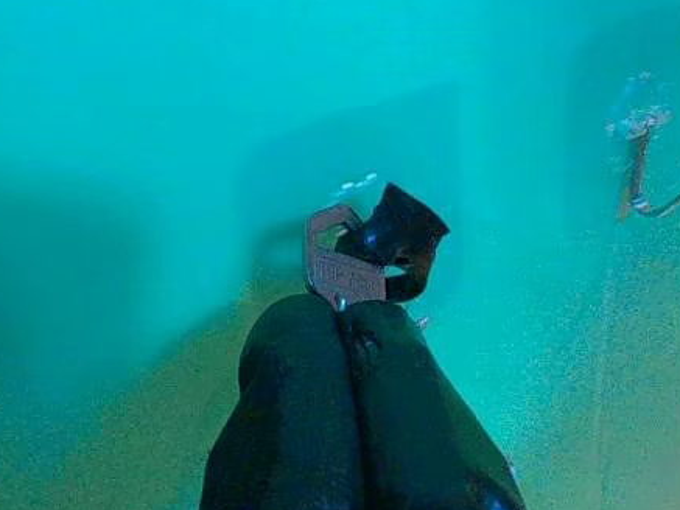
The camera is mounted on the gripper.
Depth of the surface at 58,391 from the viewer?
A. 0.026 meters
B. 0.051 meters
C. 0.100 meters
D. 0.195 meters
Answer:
C
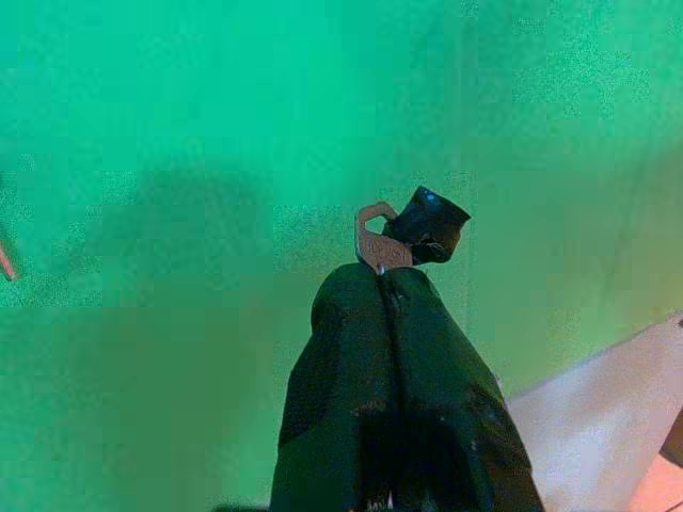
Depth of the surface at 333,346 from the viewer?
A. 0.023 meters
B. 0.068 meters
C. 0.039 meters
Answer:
B
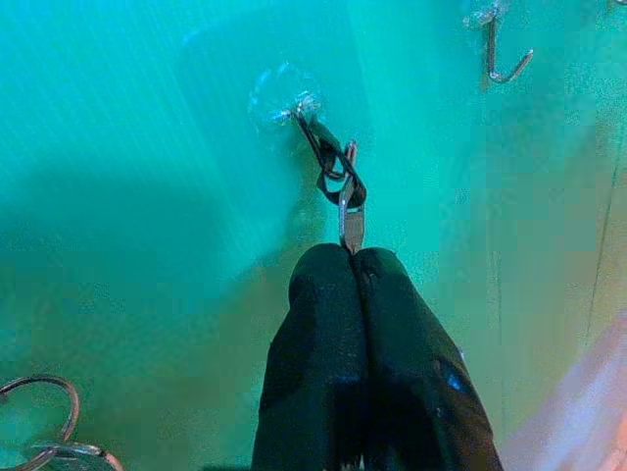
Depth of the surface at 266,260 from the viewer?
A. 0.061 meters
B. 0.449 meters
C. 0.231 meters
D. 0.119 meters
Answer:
D
